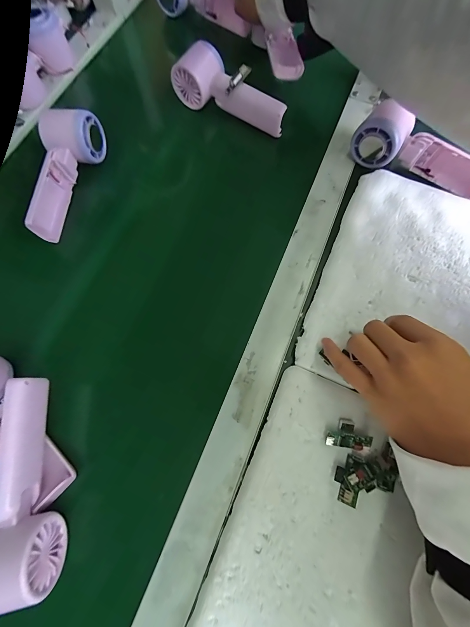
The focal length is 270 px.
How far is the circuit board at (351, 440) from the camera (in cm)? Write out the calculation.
Edges: (325, 437), (371, 445)
Actual size ≈ 4.1 cm
Apparent size = √((371 - 325)² + (445 - 437)²) = 47 px
Depth = focal length × actual size / apparent size = 270 × 4.1 / 47 = 23.6 cm
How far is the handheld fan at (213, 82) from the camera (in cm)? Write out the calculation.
Edges: (173, 65), (281, 133)
Actual size ≈ 17.4 cm
Apparent size = √((281 - 173)² + (133 - 65)²) = 128 px
Depth = focal length × actual size / apparent size = 270 × 17.4 / 128 = 36.7 cm
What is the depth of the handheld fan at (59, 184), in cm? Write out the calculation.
Edges: (76, 108), (57, 243)
Actual size ≈ 16.4 cm
Apparent size = √((76 - 57)² + (243 - 108)²) = 136 px
Depth = focal length × actual size / apparent size = 270 × 16.4 / 136 = 32.6 cm
